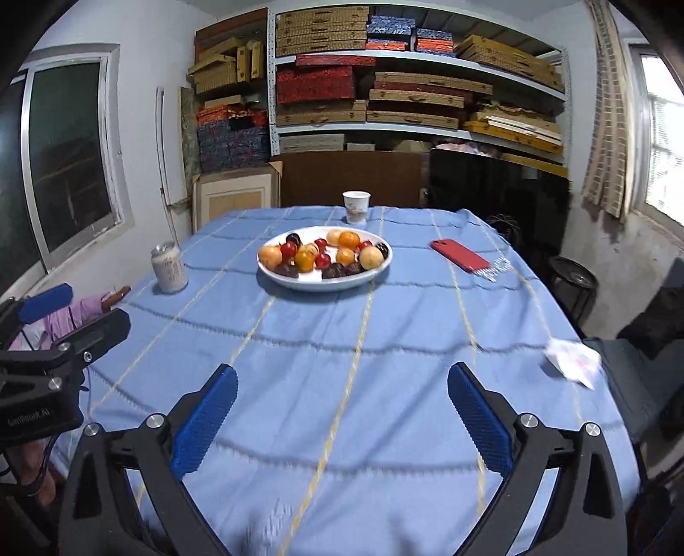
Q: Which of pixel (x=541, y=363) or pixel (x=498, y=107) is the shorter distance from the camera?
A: Pixel (x=541, y=363).
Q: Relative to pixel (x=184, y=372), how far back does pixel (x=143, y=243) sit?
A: About 92.3 cm.
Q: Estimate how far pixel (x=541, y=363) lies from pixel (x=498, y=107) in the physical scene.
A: About 168.1 cm.
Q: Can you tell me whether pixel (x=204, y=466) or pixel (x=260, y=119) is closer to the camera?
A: Pixel (x=204, y=466).
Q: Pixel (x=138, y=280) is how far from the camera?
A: About 120.1 cm.
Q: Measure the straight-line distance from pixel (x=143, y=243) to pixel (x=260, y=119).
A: About 109.7 cm.
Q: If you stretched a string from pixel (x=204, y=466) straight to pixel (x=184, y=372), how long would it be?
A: About 14.1 cm.
